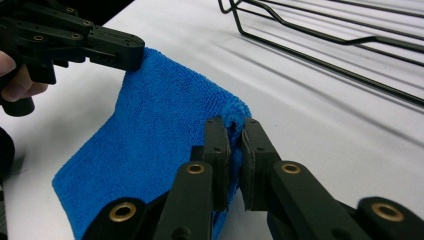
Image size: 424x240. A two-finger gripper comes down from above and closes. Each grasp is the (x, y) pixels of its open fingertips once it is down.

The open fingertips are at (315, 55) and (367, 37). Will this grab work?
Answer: Yes

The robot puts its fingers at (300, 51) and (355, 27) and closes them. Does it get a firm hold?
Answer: Yes

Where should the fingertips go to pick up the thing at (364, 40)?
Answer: [[308, 57], [373, 34]]

